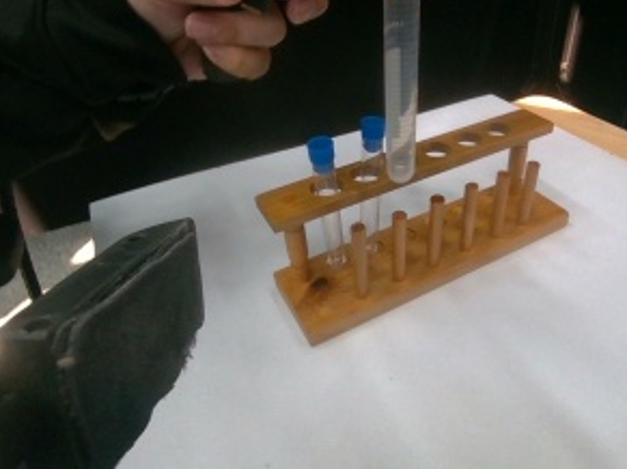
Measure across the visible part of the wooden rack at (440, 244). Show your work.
True span ~ 20.9 cm
Edges: (275, 273), (535, 182)
Apparent span = sqrt((535 - 275)**2 + (273 - 182)**2) = 275 px
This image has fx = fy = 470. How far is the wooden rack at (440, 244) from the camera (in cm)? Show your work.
Distance from the camera = focal length * true span / apparent span = 470 * 20.9 / 275 = 35.7 cm
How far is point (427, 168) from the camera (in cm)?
32.7
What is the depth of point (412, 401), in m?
0.274
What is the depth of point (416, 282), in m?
0.334
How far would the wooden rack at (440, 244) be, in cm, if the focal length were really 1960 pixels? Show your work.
Distance from the camera = focal length * true span / apparent span = 1960 * 20.9 / 275 = 149.0 cm
